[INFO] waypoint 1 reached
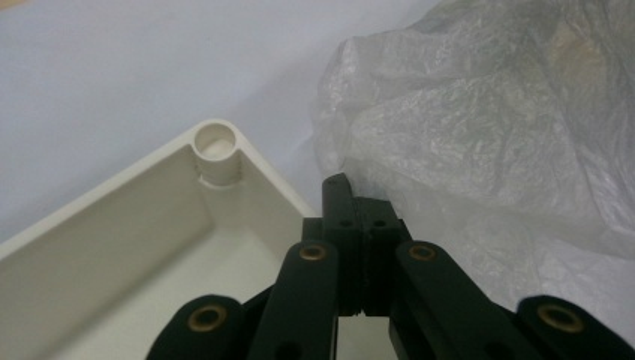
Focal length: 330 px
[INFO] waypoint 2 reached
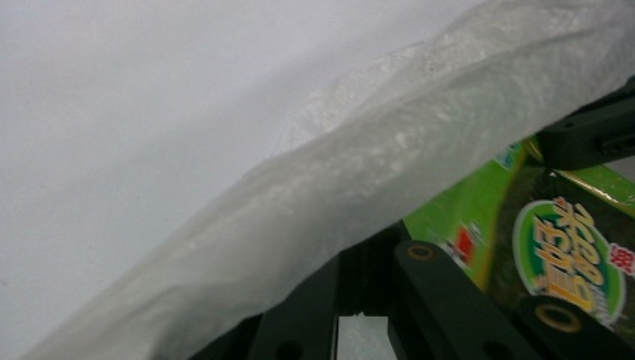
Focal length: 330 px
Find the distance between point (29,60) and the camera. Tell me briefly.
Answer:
12.9 centimetres, roughly.
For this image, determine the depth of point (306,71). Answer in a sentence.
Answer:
That's 16.1 centimetres.
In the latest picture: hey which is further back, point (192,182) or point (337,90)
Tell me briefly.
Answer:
Point (337,90), by depth.
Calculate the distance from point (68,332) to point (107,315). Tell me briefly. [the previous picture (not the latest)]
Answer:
Approximately 1.6 centimetres.
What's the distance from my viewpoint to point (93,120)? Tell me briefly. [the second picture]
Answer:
Maybe 12.7 centimetres.
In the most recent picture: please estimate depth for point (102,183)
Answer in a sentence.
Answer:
It's roughly 12.1 centimetres from the lens.
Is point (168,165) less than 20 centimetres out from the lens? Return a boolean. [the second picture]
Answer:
true
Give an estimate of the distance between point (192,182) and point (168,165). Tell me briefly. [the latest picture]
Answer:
Straight line: 1.2 centimetres.
